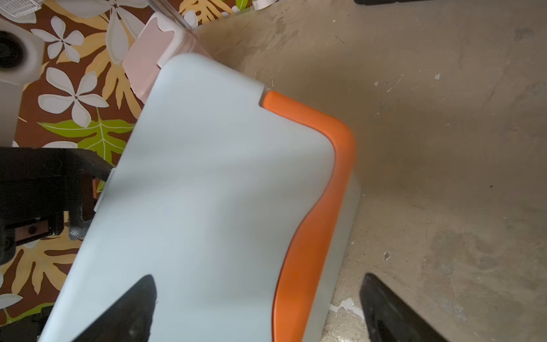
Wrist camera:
front-most of pixel <148, 118>, pixel <355, 302> = Pixel <148, 118>
camera-nearest of pixel <0, 53> and pixel <509, 232> = Pixel <0, 53>
pixel <318, 6> depth value = 44.9 centimeters
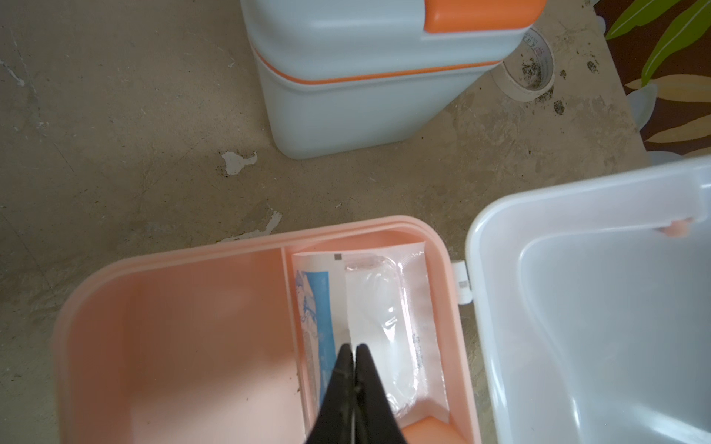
front-most of pixel <551, 146>, pixel <414, 307> = Pixel <414, 307>
camera-nearest of pixel <334, 44> and pixel <88, 237> = Pixel <334, 44>
pixel <596, 74> depth value = 35.9 centimeters
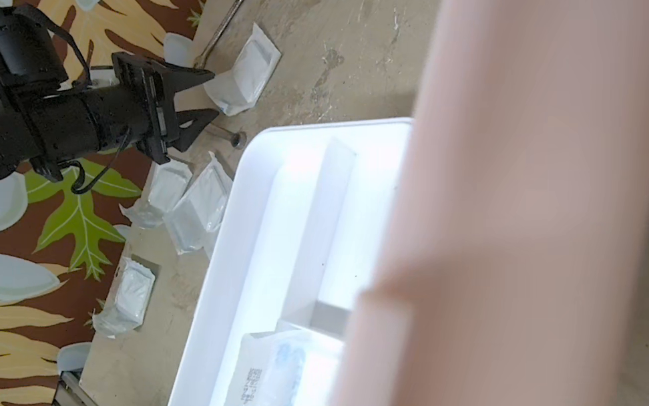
front-most of pixel <97, 310>, pixel <272, 23> = Pixel <272, 23>
camera-nearest of pixel <370, 159> and pixel <329, 114> = Pixel <370, 159>
pixel <171, 332> depth value = 55.8 centimeters
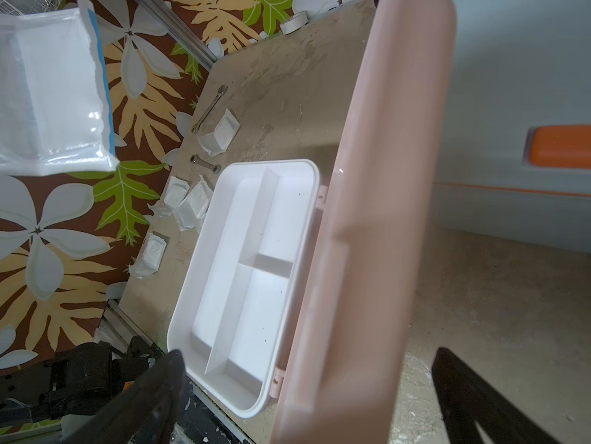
front-most of pixel <387, 401>, pixel <154, 286> = Pixel <387, 401>
camera-nearest of pixel <194, 20> and pixel <155, 420> = Pixel <155, 420>
pixel <149, 349> depth value = 52.0 centimeters
